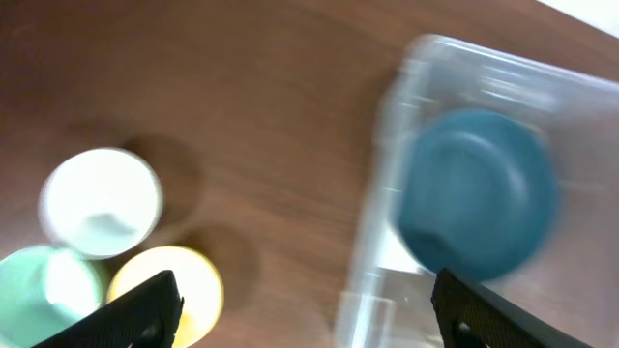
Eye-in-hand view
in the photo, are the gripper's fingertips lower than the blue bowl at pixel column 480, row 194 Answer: Yep
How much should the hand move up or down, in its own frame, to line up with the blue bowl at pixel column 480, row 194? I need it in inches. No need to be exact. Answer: Down: 5 in
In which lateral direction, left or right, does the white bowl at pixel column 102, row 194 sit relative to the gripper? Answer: Left
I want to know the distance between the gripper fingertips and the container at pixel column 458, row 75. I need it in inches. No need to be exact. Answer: 13 in
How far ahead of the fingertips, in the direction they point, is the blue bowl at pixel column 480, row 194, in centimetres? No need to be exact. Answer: 29 cm
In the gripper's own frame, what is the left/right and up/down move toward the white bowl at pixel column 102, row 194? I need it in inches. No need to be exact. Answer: Left: 10 in, down: 5 in
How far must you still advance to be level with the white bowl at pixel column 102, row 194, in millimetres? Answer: 269 mm
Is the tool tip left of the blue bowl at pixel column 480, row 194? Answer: Yep
